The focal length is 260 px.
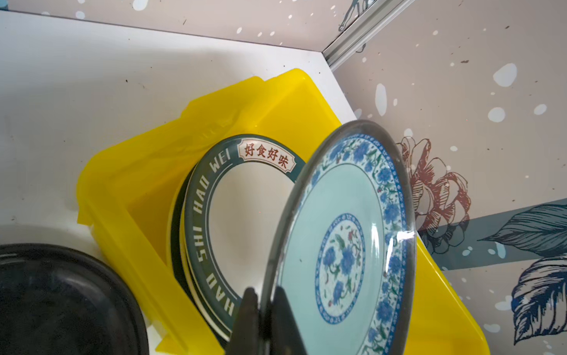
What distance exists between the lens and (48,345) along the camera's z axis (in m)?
0.154

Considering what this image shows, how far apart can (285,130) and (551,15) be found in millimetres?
441

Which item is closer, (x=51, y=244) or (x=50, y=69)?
(x=51, y=244)

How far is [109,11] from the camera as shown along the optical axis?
256 millimetres

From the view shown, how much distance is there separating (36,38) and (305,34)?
435mm

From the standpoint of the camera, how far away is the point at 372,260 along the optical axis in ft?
0.580

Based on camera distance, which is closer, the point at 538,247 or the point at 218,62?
the point at 218,62

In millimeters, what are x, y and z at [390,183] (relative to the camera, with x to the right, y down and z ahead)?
(69, 2, 178)

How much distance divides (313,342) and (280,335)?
2.63 inches

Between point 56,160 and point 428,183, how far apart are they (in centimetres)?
61.3

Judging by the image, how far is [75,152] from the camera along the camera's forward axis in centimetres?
19.6

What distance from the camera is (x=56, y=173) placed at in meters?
0.183

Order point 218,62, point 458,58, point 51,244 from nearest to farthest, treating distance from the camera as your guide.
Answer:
point 51,244 < point 218,62 < point 458,58

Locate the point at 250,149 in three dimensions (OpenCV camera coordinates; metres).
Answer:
(-0.034, -0.027, 0.260)

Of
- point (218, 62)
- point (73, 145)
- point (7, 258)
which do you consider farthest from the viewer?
point (218, 62)

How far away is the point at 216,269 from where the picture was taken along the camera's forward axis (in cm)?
19.8

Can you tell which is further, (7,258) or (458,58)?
(458,58)

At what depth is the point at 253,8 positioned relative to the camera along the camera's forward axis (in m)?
0.373

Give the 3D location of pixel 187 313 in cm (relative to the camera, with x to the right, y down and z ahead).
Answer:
(-4.6, 5.9, 12.7)

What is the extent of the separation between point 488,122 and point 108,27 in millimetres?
594

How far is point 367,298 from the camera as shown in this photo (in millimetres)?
174

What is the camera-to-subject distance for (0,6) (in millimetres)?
198

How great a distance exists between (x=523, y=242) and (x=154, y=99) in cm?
62.9
